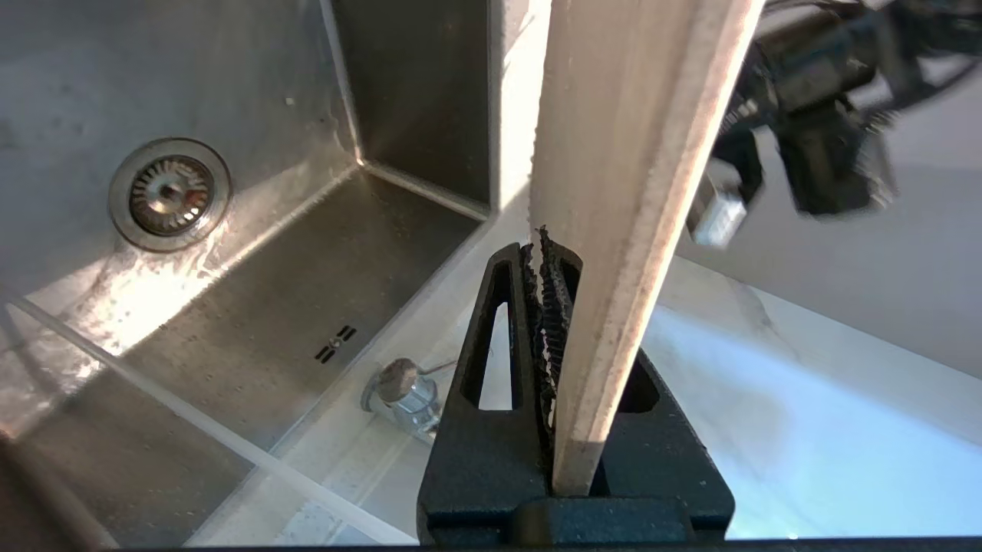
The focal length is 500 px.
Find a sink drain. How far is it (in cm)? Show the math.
Location: (169, 190)
Opposite edges: (110, 195), (229, 195)
Size in pixels = 229 - 110 = 119 px
Physical size ≈ 11.0 cm
Depth = focal length * physical size / size in pixels = 500 * 11.0 / 119 = 46.2 cm
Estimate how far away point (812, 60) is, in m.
0.32
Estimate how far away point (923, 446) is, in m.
0.55
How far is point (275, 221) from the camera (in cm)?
59.3
